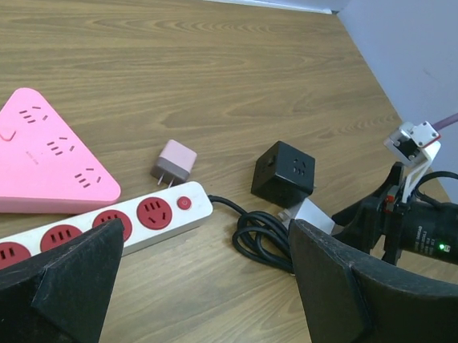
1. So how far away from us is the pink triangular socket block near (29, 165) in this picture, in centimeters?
28.1
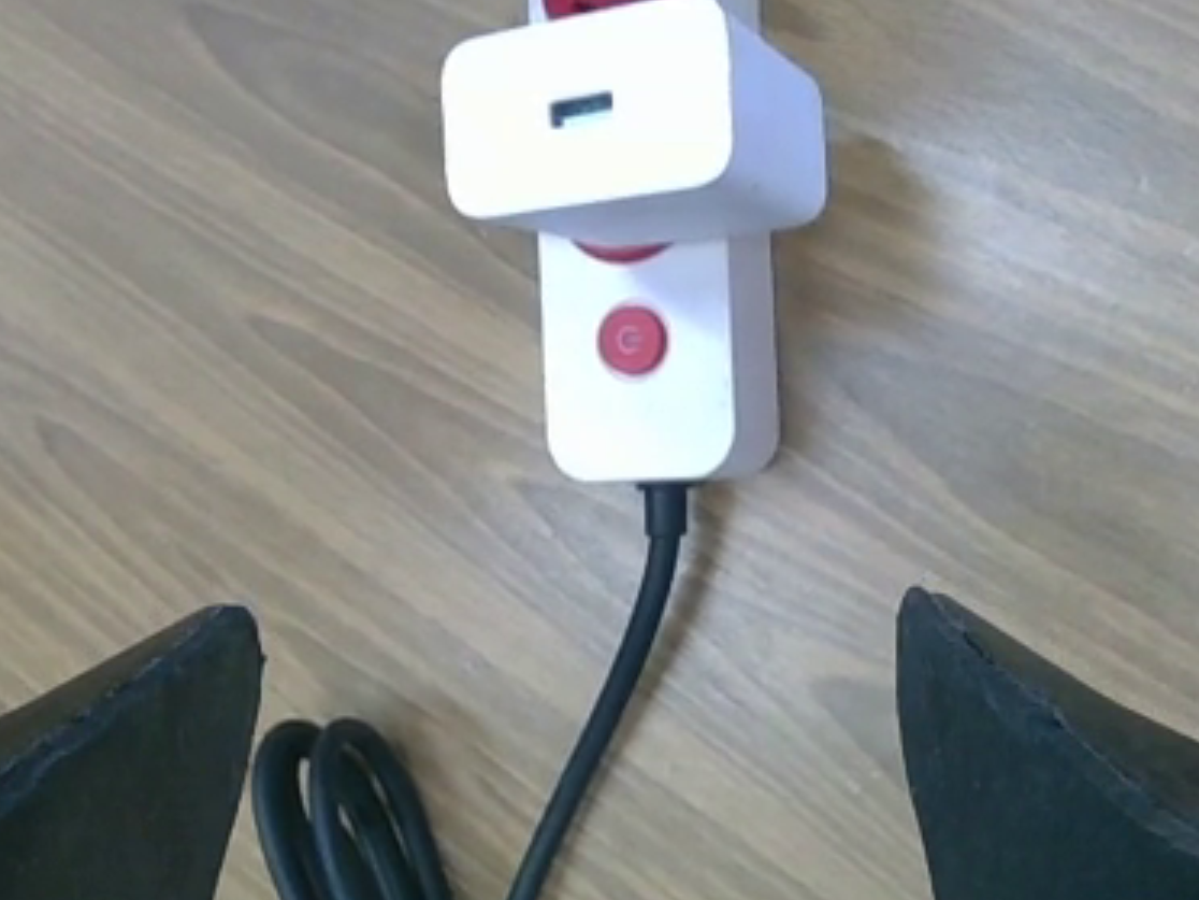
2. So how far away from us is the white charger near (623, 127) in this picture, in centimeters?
21.2
